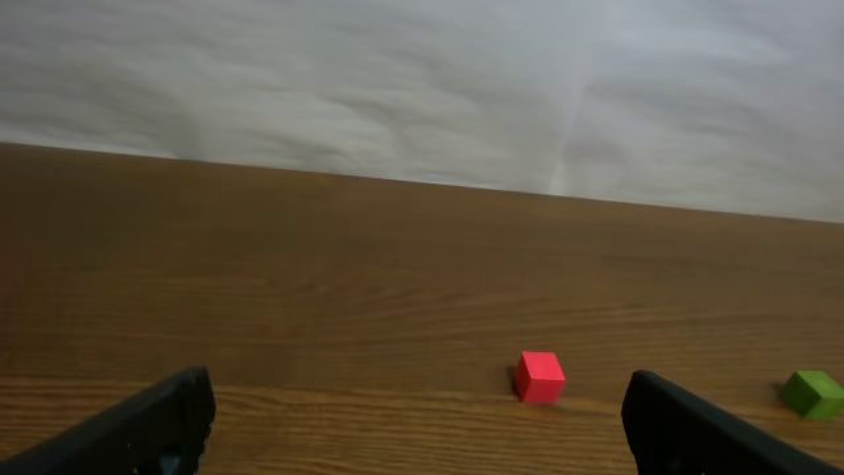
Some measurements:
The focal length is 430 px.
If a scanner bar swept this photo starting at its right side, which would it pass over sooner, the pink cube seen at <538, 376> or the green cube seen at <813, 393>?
the green cube
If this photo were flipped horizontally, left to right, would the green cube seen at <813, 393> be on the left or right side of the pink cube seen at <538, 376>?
left
